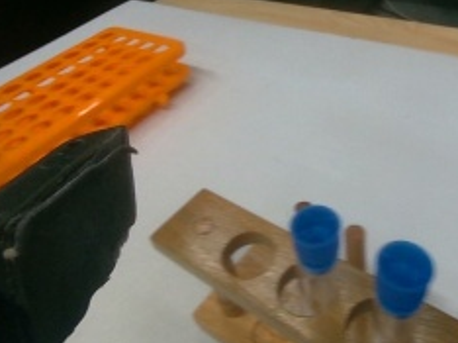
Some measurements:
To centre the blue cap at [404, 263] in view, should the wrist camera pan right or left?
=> Right
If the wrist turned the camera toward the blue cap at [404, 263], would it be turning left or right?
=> Right
